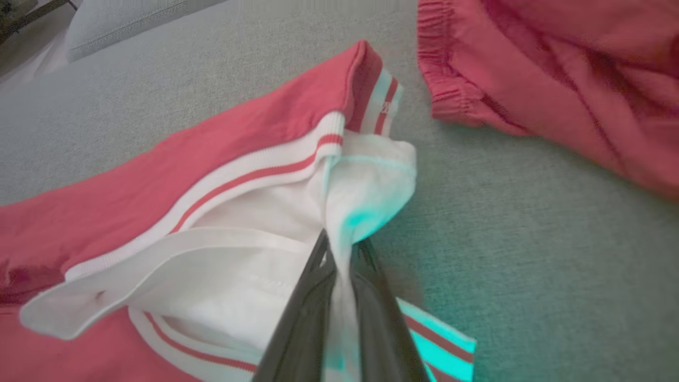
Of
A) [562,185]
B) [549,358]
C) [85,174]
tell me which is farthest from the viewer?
[85,174]

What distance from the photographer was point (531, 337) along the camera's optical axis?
108 millimetres

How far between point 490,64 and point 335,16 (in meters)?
0.15

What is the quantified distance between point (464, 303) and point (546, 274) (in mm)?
39

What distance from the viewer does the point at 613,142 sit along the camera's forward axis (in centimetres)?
11.2

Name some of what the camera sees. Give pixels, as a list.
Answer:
- white cloth [366,191]

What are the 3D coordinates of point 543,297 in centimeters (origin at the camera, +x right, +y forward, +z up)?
(8.9, 11.2, -3.7)

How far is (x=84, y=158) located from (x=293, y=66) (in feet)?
0.58

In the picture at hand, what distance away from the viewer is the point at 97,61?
281mm

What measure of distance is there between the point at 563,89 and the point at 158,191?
212 millimetres

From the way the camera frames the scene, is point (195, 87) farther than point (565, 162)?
Yes

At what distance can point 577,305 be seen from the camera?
0.11m

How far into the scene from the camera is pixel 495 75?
123 mm

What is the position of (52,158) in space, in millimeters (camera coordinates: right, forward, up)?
(-241, 207, 44)

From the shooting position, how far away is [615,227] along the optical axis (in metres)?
0.12

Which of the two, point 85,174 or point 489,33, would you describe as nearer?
point 489,33

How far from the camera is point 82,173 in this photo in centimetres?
19.0

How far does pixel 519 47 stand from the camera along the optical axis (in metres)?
0.12
